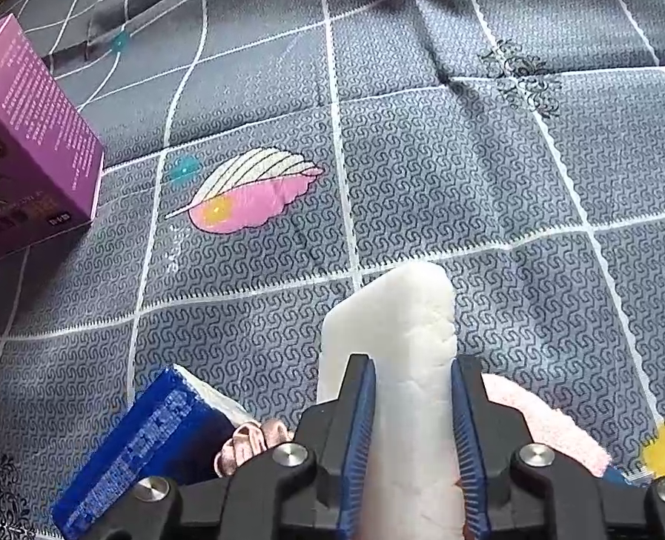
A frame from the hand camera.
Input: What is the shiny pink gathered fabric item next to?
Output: It is next to the blue packet.
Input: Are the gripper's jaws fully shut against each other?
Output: No, they are apart, with a white object between them.
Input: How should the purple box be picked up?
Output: Grip it gently by two opposite sides so the box isn't crushed.
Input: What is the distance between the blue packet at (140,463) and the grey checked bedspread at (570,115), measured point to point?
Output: 9.6 inches
